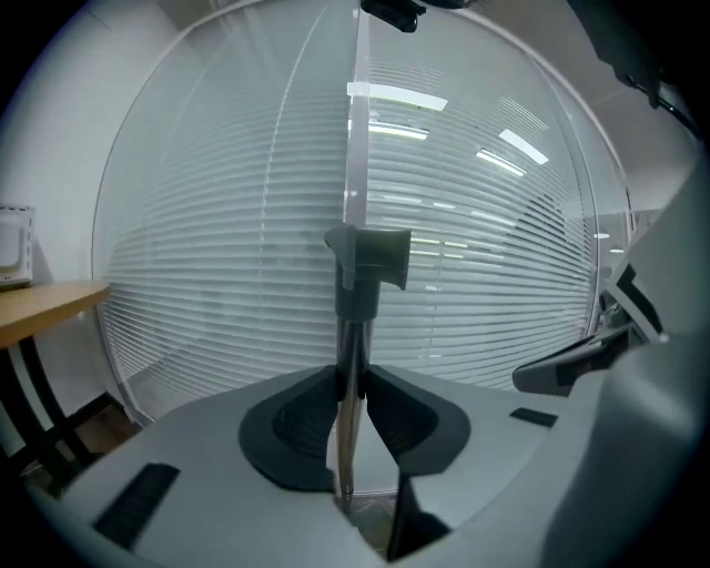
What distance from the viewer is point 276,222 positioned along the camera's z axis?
27.3 centimetres

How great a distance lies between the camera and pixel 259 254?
28.2 cm

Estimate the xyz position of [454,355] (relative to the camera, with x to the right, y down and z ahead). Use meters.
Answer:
(0.221, 0.161, 0.325)

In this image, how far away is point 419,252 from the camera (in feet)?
0.96

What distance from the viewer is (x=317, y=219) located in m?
0.27

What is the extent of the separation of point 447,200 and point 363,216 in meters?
0.17

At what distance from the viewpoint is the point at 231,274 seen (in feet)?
0.94

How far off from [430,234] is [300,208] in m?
0.24

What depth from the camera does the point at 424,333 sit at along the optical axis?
1.034ft

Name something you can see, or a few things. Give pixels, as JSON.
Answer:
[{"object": "handle", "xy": [369, 260]}]

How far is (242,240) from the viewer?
0.901ft

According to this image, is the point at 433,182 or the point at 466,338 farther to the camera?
the point at 466,338

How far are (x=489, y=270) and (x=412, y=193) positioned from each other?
0.778ft

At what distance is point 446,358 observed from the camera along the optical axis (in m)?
0.32

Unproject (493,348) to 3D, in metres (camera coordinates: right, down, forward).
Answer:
(0.343, 0.163, 0.331)

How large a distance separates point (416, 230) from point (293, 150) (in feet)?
0.89
